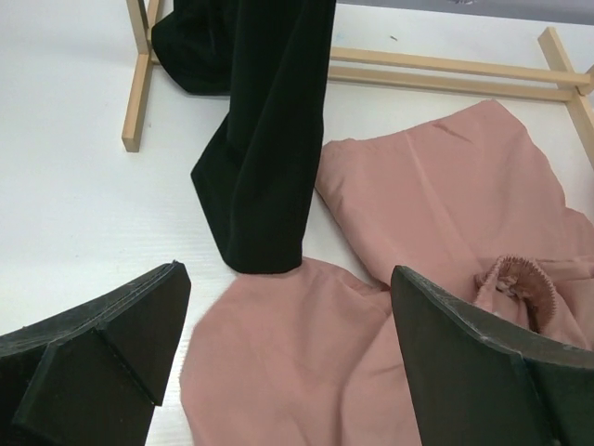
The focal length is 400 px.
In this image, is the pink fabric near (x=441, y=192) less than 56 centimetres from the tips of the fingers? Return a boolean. true
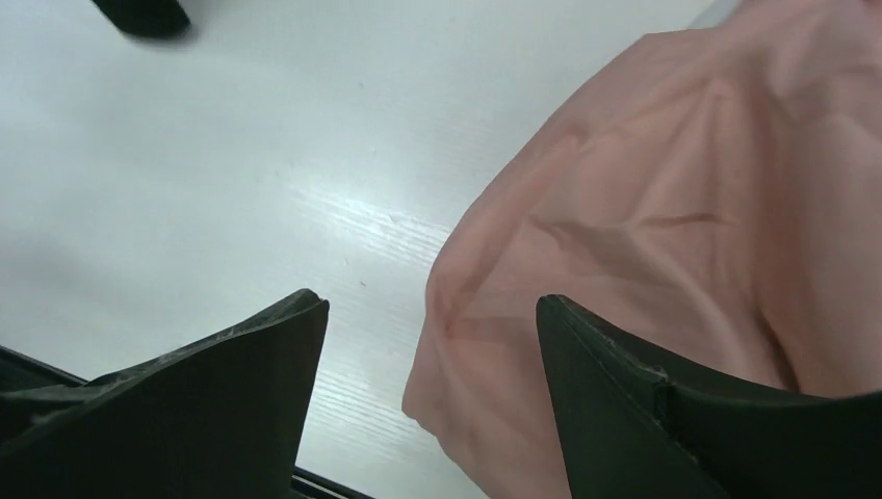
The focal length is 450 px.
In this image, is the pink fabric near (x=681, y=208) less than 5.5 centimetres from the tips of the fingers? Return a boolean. false
